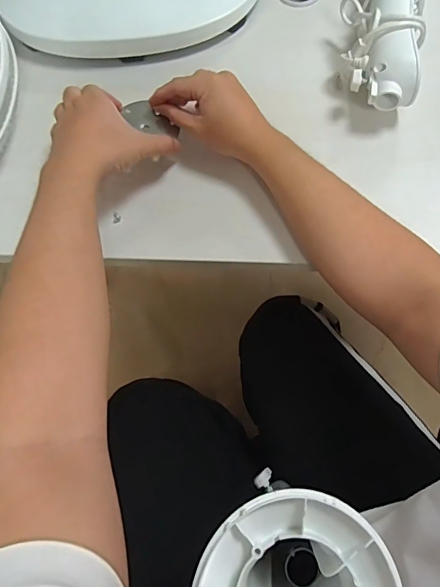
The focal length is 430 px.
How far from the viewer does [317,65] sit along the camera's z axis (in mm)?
553

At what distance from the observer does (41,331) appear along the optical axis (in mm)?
321

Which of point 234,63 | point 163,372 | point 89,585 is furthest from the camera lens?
point 163,372

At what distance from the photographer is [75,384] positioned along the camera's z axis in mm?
329

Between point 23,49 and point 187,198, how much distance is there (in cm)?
32.9

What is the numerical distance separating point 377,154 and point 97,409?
415 millimetres

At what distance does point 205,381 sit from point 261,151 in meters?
0.89

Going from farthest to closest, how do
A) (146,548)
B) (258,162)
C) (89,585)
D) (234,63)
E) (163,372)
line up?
(163,372) > (234,63) > (146,548) > (258,162) > (89,585)

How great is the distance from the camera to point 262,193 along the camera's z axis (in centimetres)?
50.3

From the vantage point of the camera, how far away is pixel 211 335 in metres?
1.25

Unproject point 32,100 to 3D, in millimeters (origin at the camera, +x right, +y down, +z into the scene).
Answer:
(-245, -258, 586)

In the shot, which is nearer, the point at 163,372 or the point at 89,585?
the point at 89,585

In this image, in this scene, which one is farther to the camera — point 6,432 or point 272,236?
point 272,236

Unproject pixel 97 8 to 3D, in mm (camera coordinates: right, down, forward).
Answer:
(-172, -409, 612)

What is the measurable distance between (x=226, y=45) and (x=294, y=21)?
0.11 m

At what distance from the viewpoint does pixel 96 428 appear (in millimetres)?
332

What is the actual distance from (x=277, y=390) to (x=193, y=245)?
0.28 meters

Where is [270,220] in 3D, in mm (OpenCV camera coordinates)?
(61, -87, 496)

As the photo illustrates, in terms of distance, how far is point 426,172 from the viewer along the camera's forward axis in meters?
0.48

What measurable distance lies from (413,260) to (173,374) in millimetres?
956

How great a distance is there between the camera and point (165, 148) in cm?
48.2

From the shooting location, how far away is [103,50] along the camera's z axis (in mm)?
607
